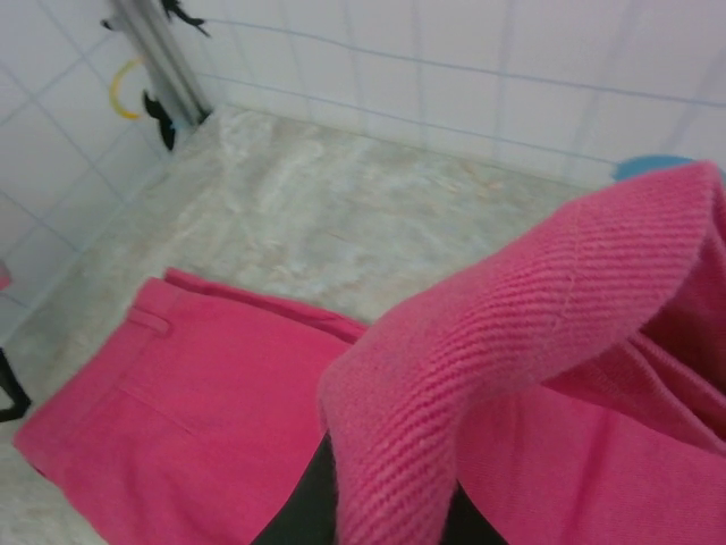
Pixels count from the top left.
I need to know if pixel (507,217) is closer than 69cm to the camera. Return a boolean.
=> True
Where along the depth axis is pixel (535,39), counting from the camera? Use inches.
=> 13.2
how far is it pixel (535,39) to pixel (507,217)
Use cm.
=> 15.2
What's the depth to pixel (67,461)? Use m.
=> 0.358
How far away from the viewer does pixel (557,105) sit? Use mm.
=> 372
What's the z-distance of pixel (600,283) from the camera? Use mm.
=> 81
